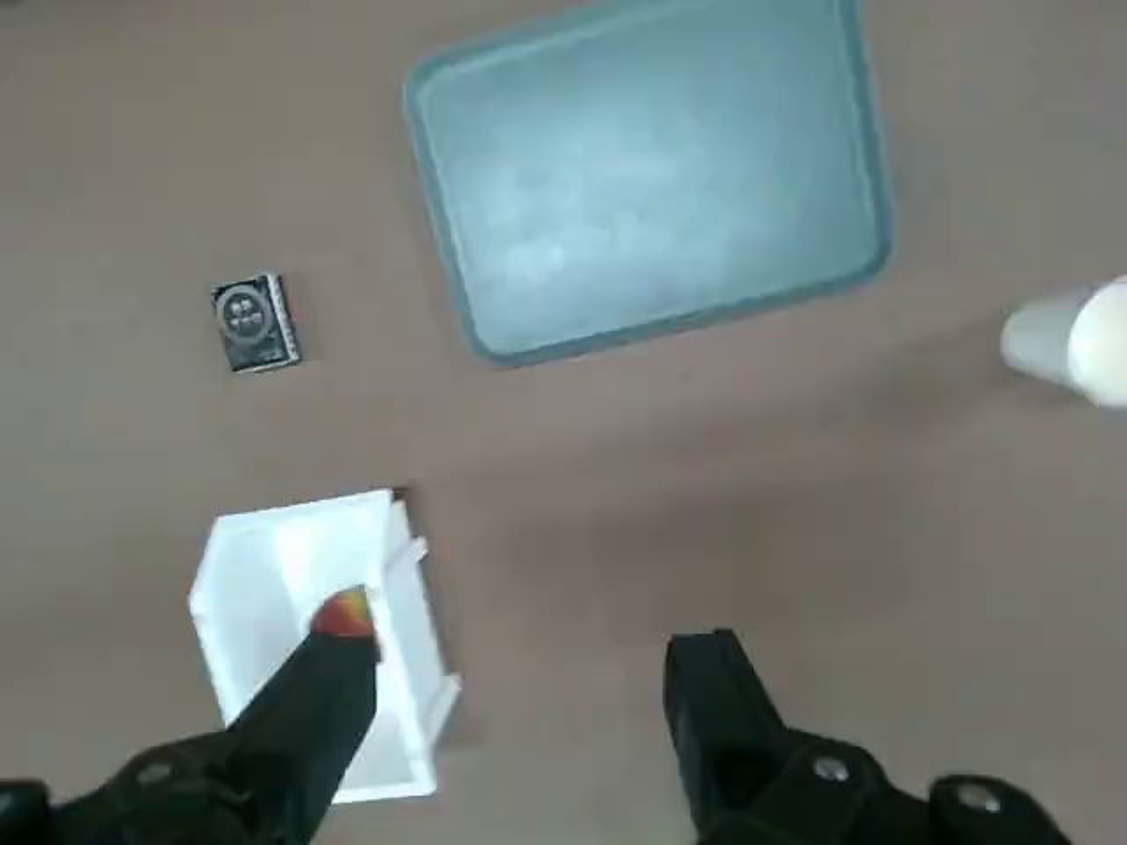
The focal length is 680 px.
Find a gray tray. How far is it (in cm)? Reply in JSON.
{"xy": [652, 159], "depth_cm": 53.7}
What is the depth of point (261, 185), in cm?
56.8
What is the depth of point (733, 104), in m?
0.53
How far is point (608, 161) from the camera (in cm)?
54.0
